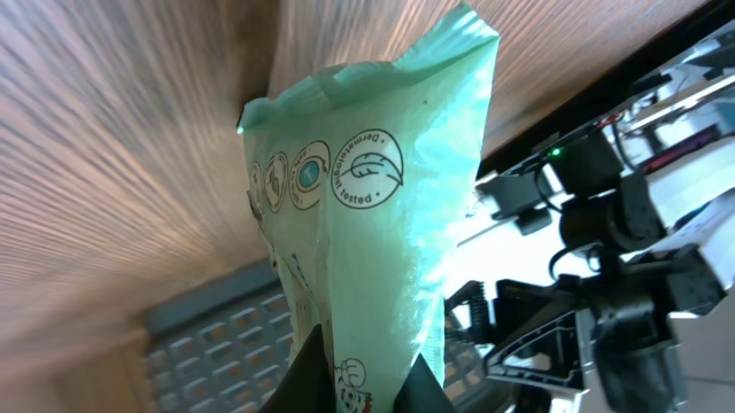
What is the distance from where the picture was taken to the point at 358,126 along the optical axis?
0.070 m

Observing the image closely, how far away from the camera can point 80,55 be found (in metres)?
0.070

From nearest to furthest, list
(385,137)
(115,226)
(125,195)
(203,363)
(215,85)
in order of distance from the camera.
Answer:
1. (385,137)
2. (215,85)
3. (125,195)
4. (115,226)
5. (203,363)

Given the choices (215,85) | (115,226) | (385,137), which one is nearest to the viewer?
(385,137)

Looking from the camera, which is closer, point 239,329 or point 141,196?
point 141,196

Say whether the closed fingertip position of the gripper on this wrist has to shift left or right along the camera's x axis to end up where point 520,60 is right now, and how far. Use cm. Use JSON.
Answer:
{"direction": "right", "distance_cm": 7.9}

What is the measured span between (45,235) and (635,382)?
1.478ft

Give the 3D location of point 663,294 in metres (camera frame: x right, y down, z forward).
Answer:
(0.287, 0.086, 0.354)

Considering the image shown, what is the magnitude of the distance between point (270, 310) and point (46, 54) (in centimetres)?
38.7

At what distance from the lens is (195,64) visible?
8.5 cm

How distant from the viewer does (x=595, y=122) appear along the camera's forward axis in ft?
1.166

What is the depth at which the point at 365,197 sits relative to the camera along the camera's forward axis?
68 millimetres

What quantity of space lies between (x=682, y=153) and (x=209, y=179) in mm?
508

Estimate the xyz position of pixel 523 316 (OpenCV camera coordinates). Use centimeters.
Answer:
(14.7, 10.3, 34.3)

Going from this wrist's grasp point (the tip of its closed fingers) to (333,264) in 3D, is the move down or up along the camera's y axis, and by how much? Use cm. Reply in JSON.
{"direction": "up", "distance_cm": 2.4}

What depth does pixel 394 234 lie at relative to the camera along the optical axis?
6.8 cm

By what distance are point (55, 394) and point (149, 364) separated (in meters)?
0.470

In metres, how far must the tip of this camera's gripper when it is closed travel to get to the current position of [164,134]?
0.080

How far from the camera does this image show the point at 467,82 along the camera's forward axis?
68 mm

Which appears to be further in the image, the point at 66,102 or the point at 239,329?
the point at 239,329

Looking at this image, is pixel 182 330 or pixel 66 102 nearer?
pixel 66 102

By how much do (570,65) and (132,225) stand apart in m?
0.264

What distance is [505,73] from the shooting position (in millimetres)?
196

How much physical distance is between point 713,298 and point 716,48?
0.791 feet

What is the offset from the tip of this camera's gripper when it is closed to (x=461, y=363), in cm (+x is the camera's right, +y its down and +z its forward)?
(11.2, 14.8, 33.3)

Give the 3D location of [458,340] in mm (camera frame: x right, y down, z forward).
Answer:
(96, 137, 377)

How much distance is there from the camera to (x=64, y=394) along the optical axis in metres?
0.674
